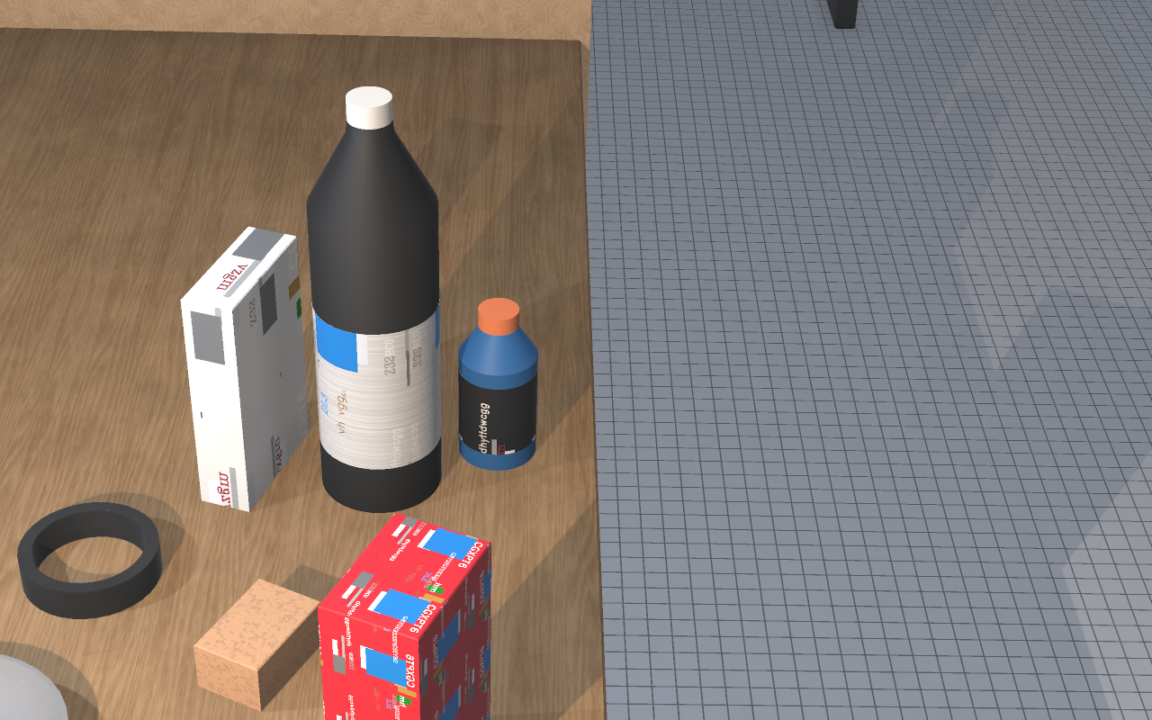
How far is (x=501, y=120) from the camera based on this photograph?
73.71 inches

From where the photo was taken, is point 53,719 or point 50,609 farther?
point 50,609

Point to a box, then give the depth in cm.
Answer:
(247, 366), 130.9 cm

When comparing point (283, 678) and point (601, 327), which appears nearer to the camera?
point (283, 678)

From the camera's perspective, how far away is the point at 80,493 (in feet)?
4.520

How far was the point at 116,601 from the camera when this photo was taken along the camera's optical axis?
1270 mm

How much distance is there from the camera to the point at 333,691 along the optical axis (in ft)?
3.508

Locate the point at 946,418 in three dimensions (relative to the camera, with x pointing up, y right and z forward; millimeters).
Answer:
(-78, 495, 2543)

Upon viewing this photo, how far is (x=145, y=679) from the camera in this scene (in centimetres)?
122.6

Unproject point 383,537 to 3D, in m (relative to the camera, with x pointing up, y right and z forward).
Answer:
(-0.101, -0.110, 1.085)

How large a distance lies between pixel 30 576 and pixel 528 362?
375 mm

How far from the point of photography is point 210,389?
4.304ft

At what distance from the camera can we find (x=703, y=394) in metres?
2.570

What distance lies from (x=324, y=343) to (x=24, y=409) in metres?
0.298

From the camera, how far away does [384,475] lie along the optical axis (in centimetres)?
135.1

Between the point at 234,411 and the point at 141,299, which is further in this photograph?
the point at 141,299

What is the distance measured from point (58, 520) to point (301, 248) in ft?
1.382

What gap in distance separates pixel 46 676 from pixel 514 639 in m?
0.300
